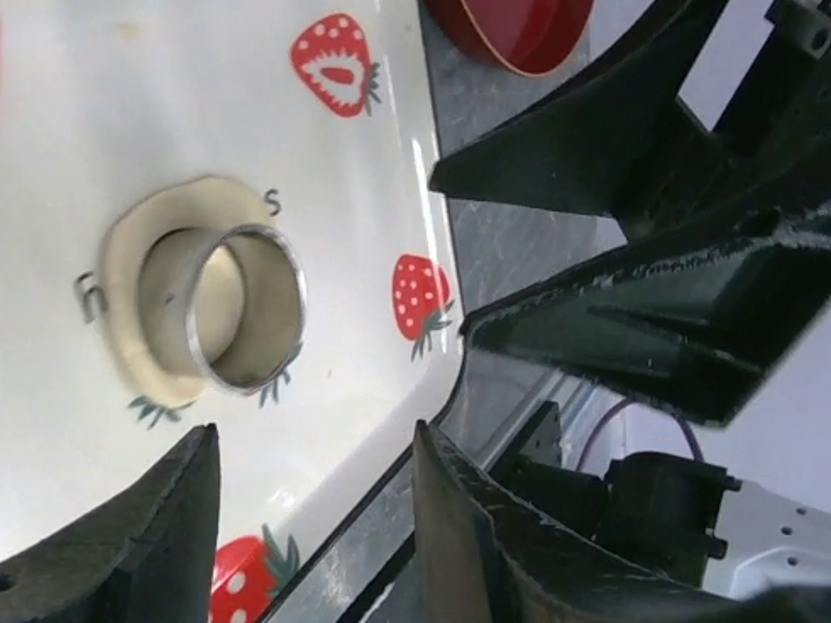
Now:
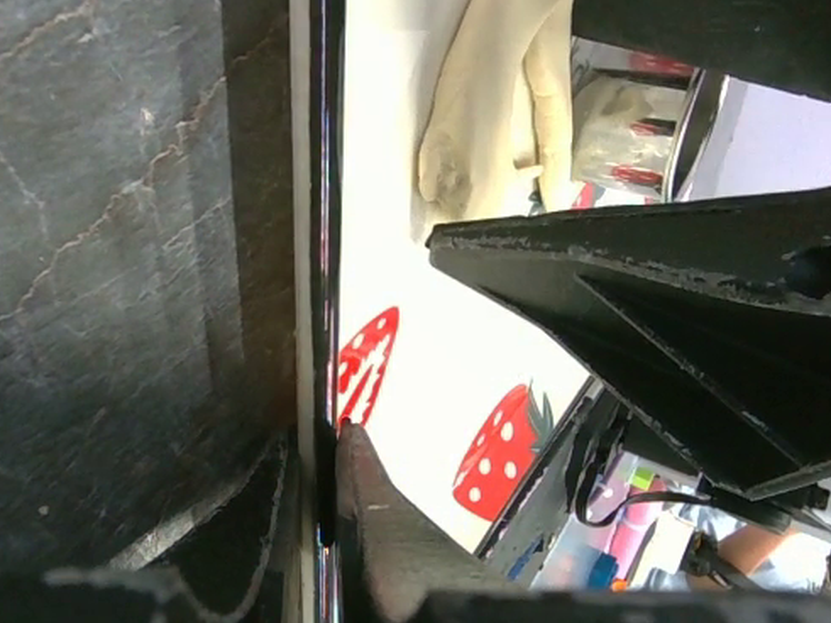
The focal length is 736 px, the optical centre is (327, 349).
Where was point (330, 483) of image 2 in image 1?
on the gripper
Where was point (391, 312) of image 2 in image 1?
out of view
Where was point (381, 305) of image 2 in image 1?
out of view
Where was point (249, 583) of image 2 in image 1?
on the gripper
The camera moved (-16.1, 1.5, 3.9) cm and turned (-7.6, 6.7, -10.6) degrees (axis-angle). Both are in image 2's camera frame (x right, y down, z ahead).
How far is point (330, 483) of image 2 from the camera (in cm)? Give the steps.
Same point in image 1: it moves with the camera, so can't triangulate
Depth ≈ 11.2 cm
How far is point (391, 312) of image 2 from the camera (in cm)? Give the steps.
Same point in image 1: out of view, so can't triangulate
Depth ≈ 16.4 cm
